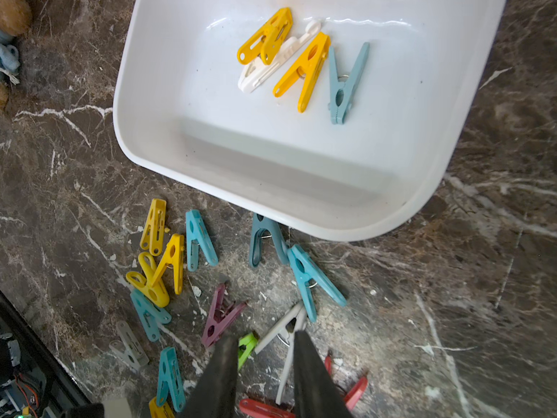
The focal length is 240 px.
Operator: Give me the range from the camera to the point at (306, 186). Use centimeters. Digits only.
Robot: 20.2
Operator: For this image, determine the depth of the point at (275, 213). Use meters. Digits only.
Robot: 0.142
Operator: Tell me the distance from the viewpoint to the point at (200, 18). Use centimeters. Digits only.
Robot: 22.8
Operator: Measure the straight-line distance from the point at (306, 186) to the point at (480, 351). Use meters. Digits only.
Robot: 0.152
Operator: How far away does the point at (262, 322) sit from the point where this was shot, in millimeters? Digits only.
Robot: 216
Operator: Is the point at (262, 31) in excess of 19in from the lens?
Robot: no
